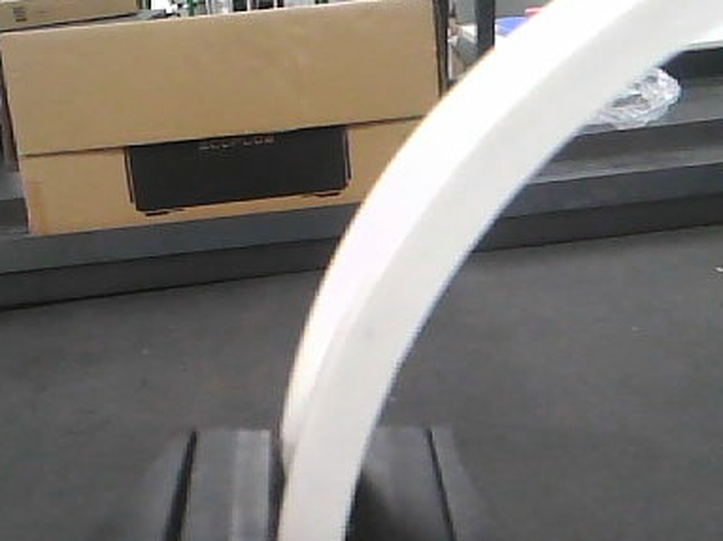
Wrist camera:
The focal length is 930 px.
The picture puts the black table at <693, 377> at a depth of 81.4 centimeters.
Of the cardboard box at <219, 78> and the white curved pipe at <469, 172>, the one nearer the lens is the white curved pipe.
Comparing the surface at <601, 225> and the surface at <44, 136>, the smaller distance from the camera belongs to the surface at <44, 136>.
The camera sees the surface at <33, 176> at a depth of 94.5 centimeters.
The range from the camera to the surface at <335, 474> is 8.9 centimeters.
